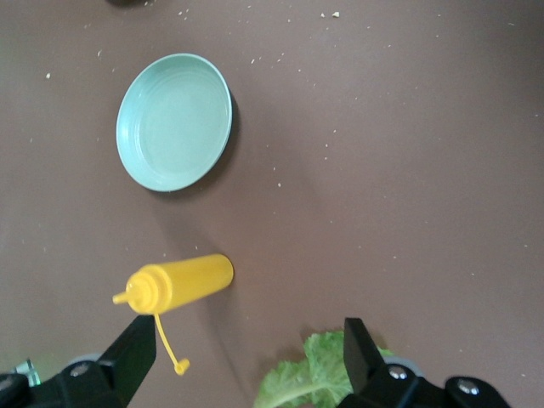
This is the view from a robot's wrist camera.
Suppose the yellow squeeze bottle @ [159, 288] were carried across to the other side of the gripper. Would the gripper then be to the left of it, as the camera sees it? Yes.
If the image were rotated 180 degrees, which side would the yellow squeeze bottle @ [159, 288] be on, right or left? Right.
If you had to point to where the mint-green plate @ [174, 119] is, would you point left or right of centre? Left.
